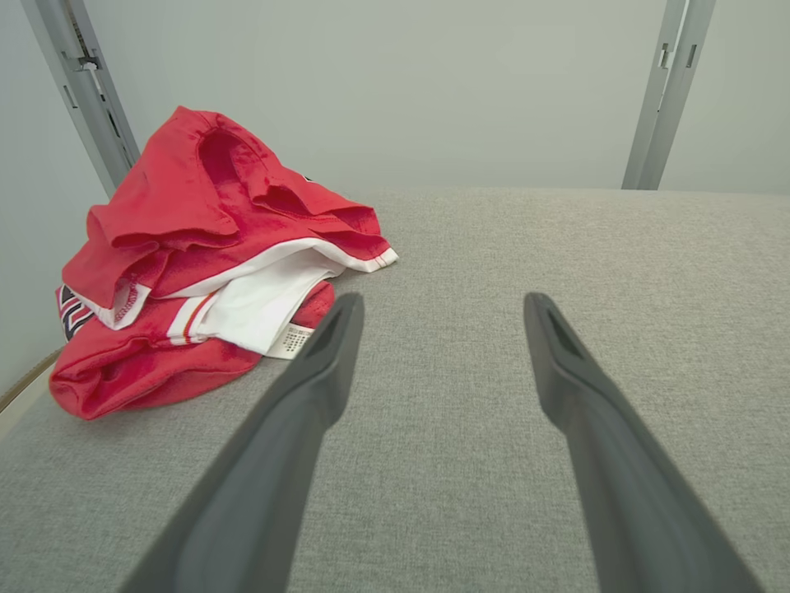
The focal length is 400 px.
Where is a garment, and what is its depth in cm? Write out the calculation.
Location: (147, 365)
Opposite edges: (153, 405), (159, 300)
Span in pixels = sqrt((159 - 153)**2 + (405 - 300)**2) = 105 px
Real span ~ 6.6 cm
Depth = focal length * real span / span in pixels = 400 * 6.6 / 105 = 25.1 cm
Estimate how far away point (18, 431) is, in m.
0.239
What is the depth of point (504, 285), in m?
0.310
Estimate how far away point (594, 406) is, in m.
0.071
